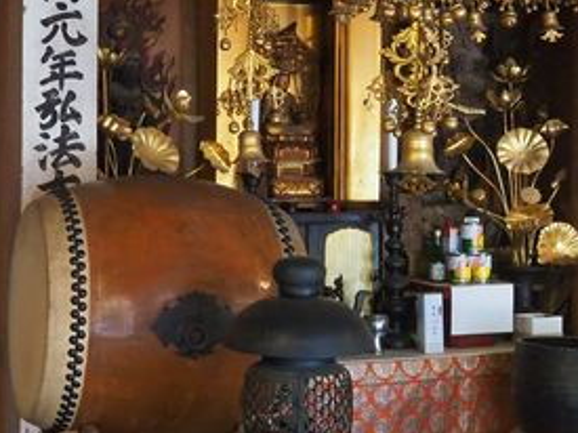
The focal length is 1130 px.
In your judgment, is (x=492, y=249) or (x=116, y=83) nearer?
(x=116, y=83)

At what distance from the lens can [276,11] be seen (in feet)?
15.7

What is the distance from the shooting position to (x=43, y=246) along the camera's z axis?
3.07m

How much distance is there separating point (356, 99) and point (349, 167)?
0.28 metres

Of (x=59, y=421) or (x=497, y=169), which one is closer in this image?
(x=59, y=421)

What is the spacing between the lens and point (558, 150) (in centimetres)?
510

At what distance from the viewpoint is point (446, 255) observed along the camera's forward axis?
4778 millimetres

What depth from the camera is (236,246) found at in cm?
320

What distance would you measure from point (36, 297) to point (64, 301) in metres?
0.14

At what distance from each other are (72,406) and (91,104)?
40.9 inches

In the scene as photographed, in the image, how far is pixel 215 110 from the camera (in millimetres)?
4541

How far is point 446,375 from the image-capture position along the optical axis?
14.5 ft

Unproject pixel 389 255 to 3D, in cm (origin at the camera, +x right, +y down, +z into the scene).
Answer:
(41, 16, 473)

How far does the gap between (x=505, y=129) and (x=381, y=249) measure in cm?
90

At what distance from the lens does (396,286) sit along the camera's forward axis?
4.64 metres

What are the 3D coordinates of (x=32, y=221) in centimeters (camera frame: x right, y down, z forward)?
(-73, 1, 319)

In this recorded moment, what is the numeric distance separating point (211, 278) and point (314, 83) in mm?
1908

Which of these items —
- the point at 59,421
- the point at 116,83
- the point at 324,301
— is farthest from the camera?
the point at 116,83

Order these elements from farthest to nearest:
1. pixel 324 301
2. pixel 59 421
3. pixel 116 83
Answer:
pixel 116 83 > pixel 59 421 > pixel 324 301

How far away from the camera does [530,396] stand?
416cm

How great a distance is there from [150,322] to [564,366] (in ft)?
5.50

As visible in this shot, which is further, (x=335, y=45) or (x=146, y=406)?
(x=335, y=45)

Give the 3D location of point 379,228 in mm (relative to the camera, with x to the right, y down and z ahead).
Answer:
(378, 44, 4823)
